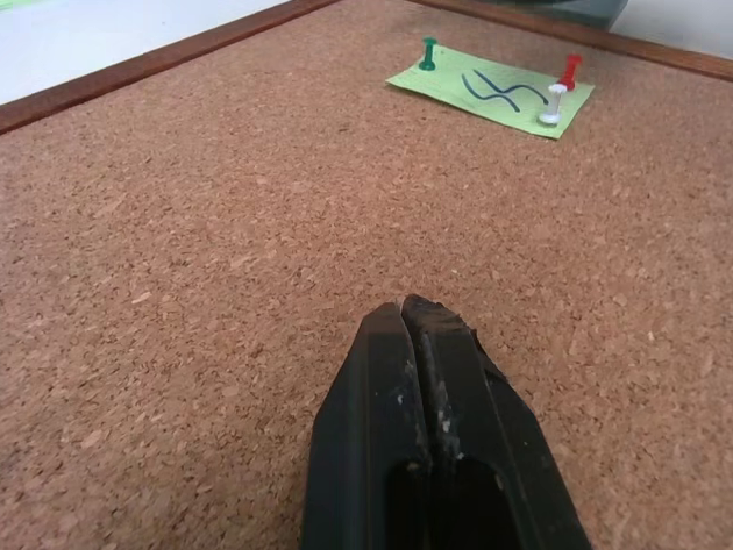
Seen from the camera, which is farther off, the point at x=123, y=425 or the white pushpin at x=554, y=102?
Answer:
The white pushpin at x=554, y=102.
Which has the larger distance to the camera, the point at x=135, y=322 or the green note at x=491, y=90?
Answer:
The green note at x=491, y=90.
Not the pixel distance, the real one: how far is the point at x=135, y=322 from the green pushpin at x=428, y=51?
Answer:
167 mm.
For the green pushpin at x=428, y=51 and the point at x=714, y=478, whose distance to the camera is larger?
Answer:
The green pushpin at x=428, y=51.
